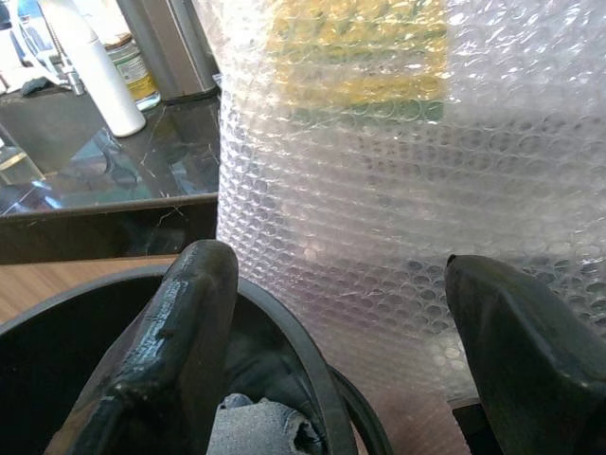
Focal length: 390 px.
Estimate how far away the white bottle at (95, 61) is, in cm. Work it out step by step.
True size ≈ 4.9 cm
Edges: (78, 72), (107, 55)
Size in the image = √((107 − 78)² + (72 − 55)²) = 34 px
Depth = focal length × true size / size in the image = 390 × 4.9 / 34 = 56.2 cm
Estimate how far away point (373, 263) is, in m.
0.209
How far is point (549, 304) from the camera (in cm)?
6.9
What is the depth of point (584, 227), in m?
0.162
